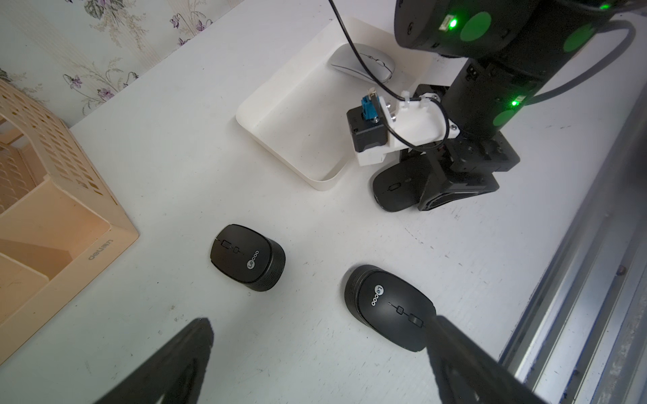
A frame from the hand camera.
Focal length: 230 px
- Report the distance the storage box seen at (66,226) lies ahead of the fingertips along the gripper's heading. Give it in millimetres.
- The storage box seen at (66,226): 184 millimetres.
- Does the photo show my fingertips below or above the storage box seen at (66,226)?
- In the photo, the fingertips are below the storage box seen at (66,226).
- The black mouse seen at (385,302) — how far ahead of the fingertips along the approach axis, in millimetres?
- Around 102 millimetres to go.
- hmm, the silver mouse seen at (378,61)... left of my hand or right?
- I'd say right.
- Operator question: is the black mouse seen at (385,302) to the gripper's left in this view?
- No
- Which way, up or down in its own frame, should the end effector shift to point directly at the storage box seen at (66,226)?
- It's down.
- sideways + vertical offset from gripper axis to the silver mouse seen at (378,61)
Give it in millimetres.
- Go 97 millimetres right and 110 millimetres up.
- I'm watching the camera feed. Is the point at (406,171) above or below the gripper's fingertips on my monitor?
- In the frame, the point at (406,171) is above the gripper's fingertips.
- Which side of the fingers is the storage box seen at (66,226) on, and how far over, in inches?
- Should be 12.9 inches left.
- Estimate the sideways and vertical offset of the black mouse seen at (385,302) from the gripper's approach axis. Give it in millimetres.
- Shift 68 millimetres right and 107 millimetres down.
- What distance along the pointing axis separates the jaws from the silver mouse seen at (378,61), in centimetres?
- About 36.7 centimetres along the axis.
